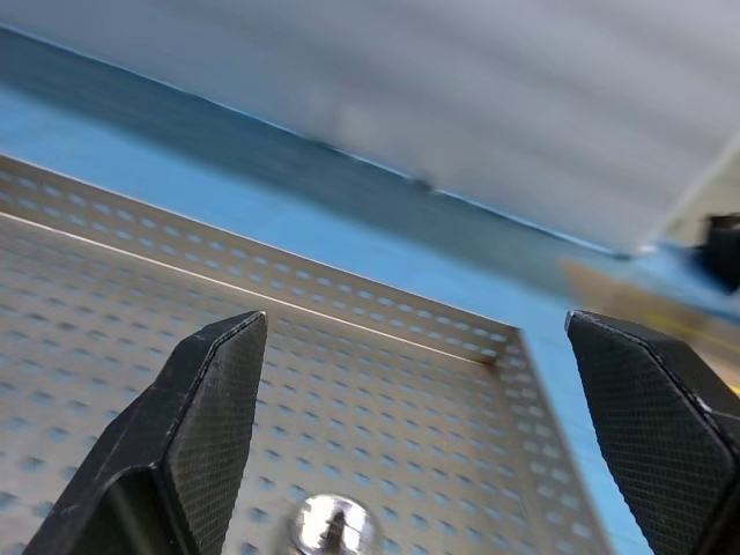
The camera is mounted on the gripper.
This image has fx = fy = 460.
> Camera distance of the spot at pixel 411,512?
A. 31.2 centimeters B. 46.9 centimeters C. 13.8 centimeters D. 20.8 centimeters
D
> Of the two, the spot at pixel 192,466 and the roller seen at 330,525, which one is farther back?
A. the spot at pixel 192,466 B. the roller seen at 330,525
B
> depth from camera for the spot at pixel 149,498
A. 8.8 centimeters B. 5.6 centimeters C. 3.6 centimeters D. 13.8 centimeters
B
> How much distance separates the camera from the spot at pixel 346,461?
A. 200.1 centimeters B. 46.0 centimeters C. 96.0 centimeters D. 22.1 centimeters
D
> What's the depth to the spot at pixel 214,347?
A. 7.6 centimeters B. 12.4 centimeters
A
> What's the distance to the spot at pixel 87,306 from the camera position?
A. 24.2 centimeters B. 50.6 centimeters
A
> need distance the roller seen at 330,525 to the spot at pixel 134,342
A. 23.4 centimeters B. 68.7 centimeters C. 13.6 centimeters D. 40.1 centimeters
C
